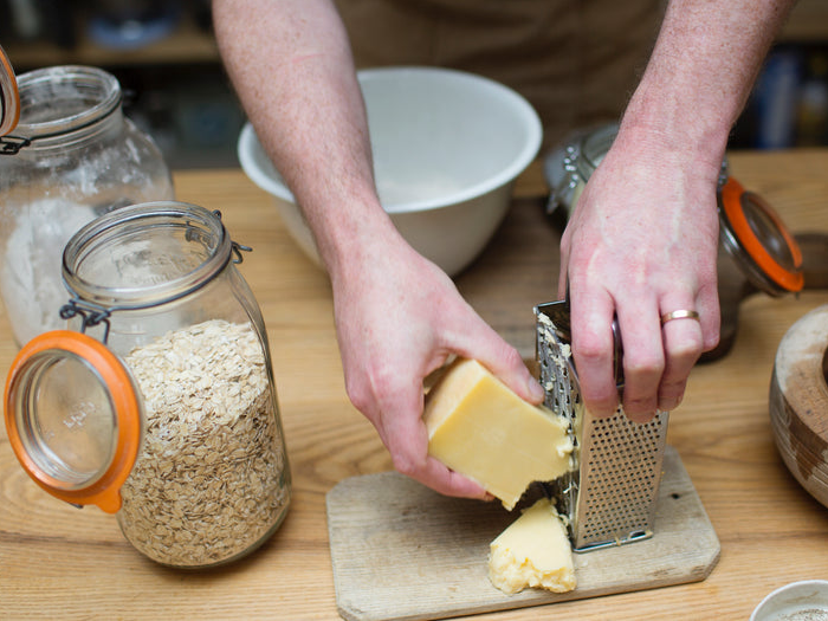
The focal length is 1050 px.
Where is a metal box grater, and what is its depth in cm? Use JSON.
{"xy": [599, 450], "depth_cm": 60.0}
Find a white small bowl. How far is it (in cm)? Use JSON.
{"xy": [429, 160], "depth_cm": 93.0}
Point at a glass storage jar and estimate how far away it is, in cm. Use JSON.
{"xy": [157, 389], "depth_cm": 57.3}
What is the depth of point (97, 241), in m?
0.606
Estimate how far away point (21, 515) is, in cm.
66.9
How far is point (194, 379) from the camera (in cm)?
58.3
